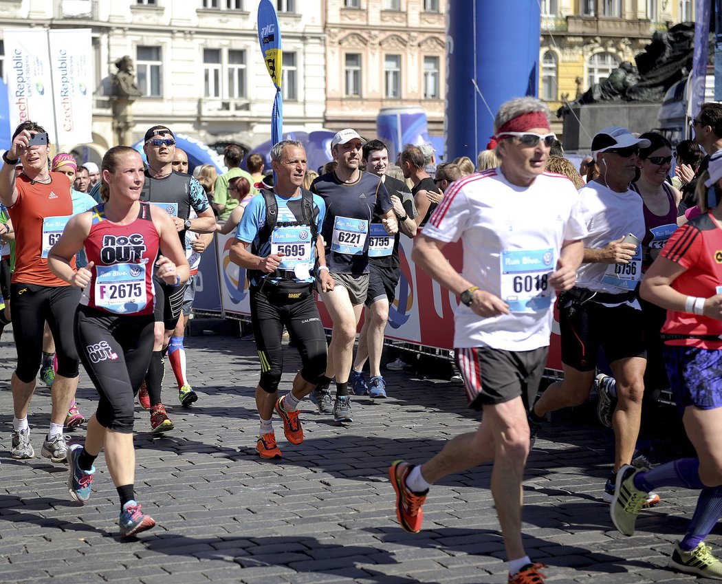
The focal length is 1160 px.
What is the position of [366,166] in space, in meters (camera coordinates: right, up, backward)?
(0.05, 1.13, -10.43)

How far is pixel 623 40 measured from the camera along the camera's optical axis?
53.4m

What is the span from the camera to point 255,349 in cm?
1345

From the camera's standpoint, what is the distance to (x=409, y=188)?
32.4ft

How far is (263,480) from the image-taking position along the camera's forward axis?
21.8ft

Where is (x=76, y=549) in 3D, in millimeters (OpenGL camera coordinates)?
(-1303, -1182, -5297)

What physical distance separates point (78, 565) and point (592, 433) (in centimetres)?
405

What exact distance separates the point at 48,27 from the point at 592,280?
130ft

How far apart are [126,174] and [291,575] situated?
7.21 feet

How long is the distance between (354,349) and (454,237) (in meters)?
7.88

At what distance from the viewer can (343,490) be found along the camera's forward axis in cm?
639

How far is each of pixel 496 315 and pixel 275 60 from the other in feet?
29.9

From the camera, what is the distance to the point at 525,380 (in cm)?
479

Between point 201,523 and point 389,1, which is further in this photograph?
point 389,1

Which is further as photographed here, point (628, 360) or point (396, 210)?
point (396, 210)

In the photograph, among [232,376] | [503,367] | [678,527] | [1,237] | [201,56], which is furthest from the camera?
[201,56]

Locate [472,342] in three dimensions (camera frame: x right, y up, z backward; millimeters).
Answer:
(455, -207, -4707)

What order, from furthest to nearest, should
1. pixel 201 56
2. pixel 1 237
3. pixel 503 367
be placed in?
1. pixel 201 56
2. pixel 1 237
3. pixel 503 367

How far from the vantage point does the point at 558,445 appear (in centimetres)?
757

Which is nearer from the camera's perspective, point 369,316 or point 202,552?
point 202,552

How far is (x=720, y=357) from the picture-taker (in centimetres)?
482

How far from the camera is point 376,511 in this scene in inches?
233

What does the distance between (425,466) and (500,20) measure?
33.9 feet
